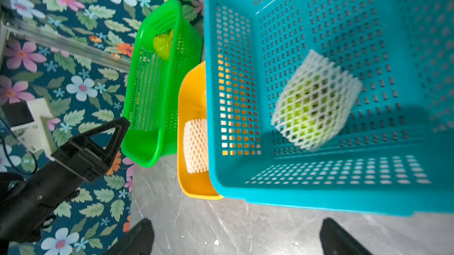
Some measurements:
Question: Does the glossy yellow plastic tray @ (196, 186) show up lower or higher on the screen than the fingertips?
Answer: Higher

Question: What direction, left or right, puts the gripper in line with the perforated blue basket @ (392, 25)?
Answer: Right

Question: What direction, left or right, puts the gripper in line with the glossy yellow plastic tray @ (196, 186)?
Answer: Left

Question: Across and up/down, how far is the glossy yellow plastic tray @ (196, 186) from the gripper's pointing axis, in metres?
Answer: 0.074 metres left; 0.174 metres down

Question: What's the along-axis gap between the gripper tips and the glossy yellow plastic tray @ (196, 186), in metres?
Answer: 0.212 metres

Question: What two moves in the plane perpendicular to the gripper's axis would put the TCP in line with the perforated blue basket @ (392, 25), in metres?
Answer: 0.192 metres right; 0.097 metres up

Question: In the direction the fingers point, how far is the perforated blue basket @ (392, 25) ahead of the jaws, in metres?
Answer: 0.180 metres

